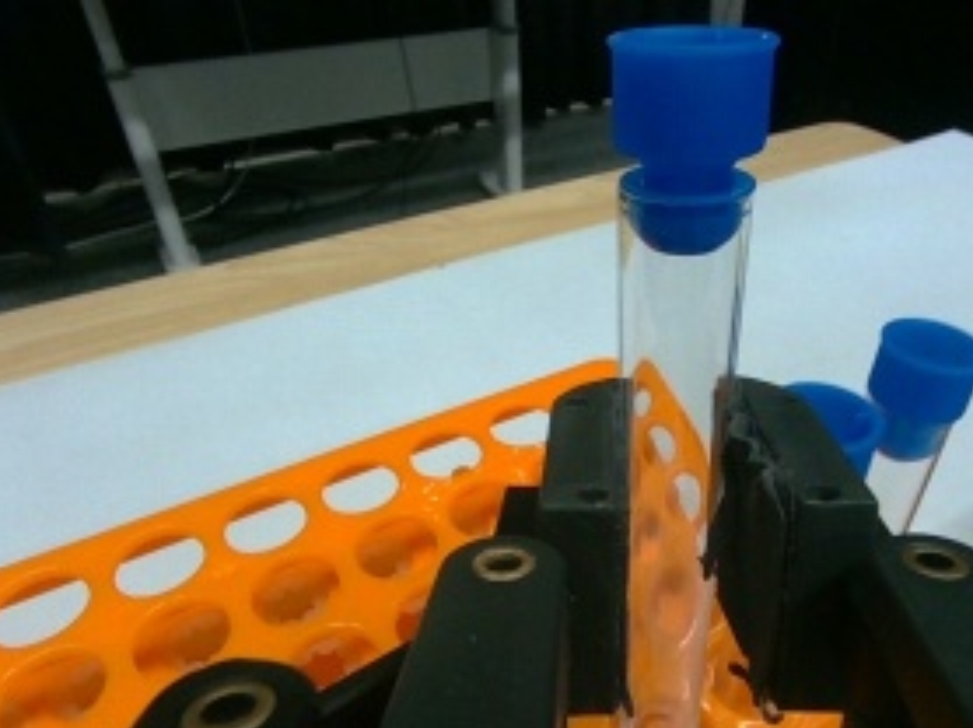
### For someone standing opposite the camera and facing it, is the blue cap at (x=932, y=358) to their left or right of the test tube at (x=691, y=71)?
Left

### Suppose a light puff of air blows the test tube slightly toward the camera's left. Do the test tube and the blue cap at (x=932, y=358) end up further apart or closer together?
Further apart

### If the camera faces along -z, as in OpenGL, which would have the larger z coordinate, the blue cap at (x=932, y=358) or the test tube?
The test tube

